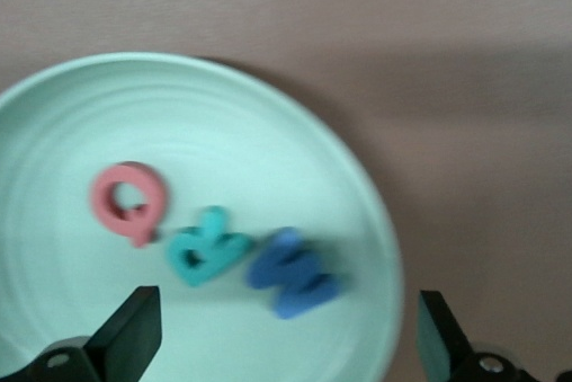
(1) Are the gripper fingertips closer than 8.9 cm to the pale green plate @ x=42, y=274? (Y/N)
Solution: N.
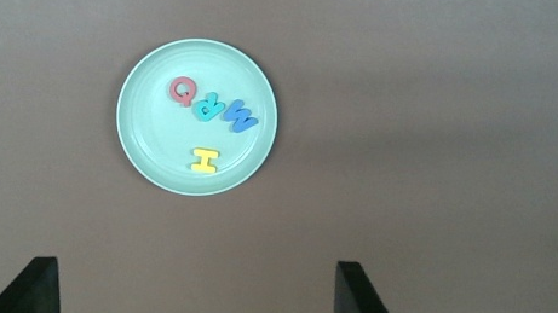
(2) Are the gripper fingertips closer than 80 cm to the blue plate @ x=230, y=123? (Y/N)
Solution: Y.
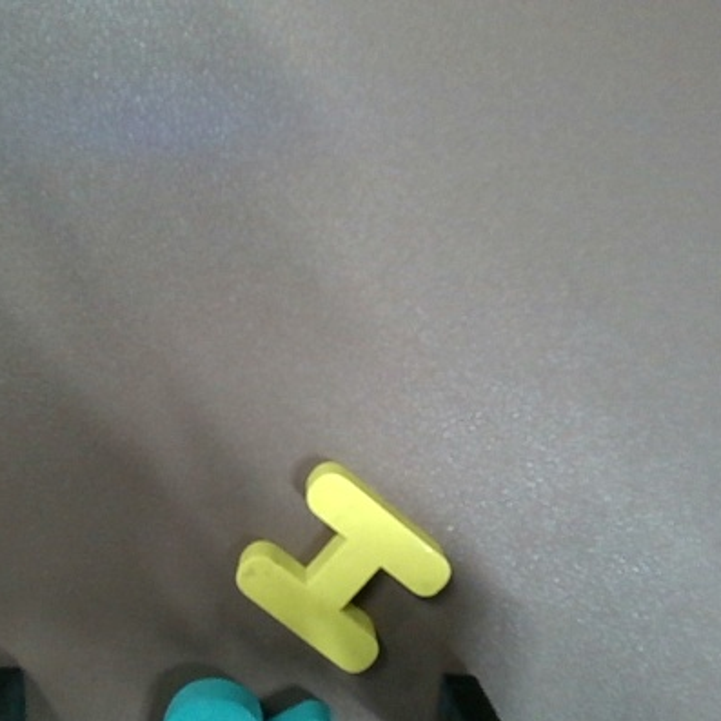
(3) Are the gripper fingertips closer than 6.2 cm to the yellow H-shaped letter? (Y/N)
Solution: Y.
